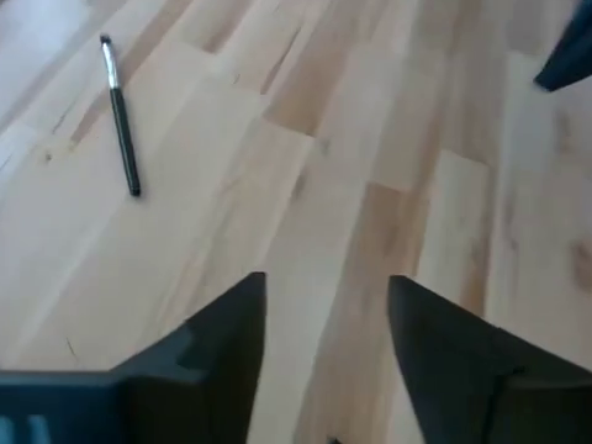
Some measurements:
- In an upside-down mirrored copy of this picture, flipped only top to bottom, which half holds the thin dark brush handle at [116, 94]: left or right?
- Left.
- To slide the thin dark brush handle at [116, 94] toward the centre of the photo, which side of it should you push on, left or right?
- Left.
